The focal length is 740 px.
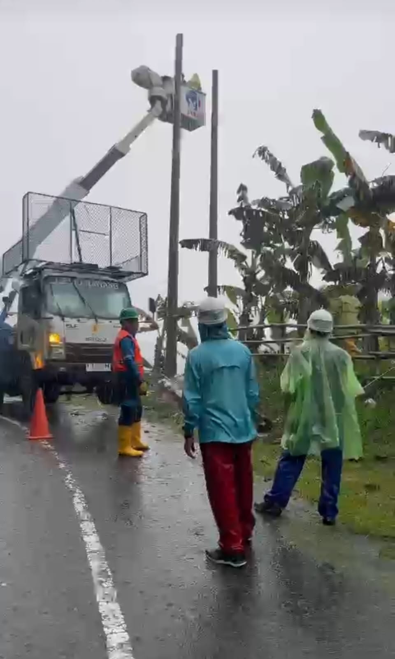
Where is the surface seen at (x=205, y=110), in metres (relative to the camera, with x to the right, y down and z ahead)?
(0.21, -5.92, 20.02)

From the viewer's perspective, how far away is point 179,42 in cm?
1592

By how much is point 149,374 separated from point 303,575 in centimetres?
1400

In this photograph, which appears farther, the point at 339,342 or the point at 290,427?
the point at 339,342

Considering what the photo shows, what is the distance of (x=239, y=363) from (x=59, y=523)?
2121mm

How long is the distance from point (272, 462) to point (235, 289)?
7856mm

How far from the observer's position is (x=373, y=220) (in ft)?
39.8

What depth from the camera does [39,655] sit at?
145 inches

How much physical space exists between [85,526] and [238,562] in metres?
1.53

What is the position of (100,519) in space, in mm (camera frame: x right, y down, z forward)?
(-830, 1619, 6305)

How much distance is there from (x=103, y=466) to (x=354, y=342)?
5.88 metres

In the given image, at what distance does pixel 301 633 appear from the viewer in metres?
4.00

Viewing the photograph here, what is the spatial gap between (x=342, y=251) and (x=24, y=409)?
714 centimetres

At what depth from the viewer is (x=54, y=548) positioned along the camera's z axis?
5457mm

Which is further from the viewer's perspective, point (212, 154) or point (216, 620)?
point (212, 154)

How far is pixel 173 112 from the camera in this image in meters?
16.8

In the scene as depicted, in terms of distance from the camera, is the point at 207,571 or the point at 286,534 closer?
the point at 207,571

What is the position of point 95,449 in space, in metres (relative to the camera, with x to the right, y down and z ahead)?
(-1.36, 1.60, 9.91)

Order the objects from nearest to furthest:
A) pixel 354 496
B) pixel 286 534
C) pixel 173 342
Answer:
pixel 286 534
pixel 354 496
pixel 173 342

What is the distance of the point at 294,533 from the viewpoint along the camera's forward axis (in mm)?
6016

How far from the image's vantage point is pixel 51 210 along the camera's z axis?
1371 cm

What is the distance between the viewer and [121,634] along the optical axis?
3.93 m

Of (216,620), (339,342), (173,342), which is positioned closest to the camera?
(216,620)
